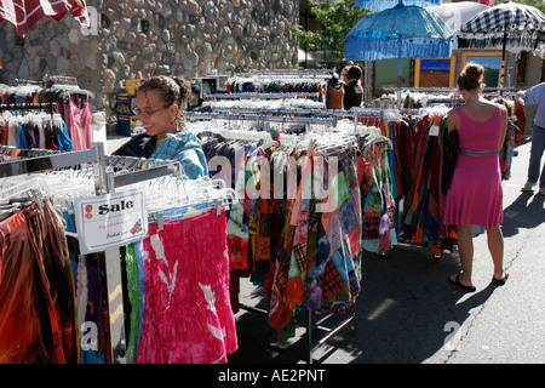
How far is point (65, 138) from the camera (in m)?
4.86
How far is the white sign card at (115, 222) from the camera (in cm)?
172.5
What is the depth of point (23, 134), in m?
4.58
